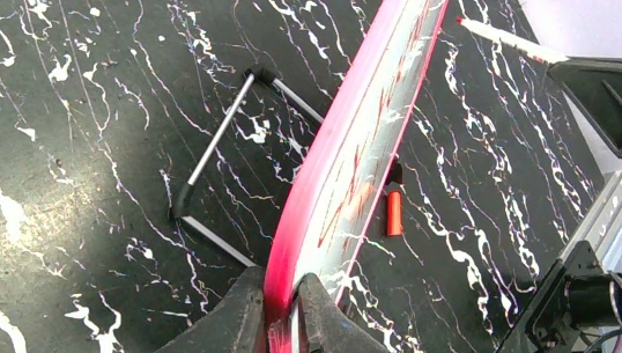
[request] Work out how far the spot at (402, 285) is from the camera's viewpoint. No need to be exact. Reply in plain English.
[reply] Close to 18 inches.
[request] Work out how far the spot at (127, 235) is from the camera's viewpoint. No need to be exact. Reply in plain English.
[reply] Close to 13 inches.
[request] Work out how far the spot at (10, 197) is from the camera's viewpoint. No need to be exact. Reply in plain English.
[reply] Close to 11 inches.
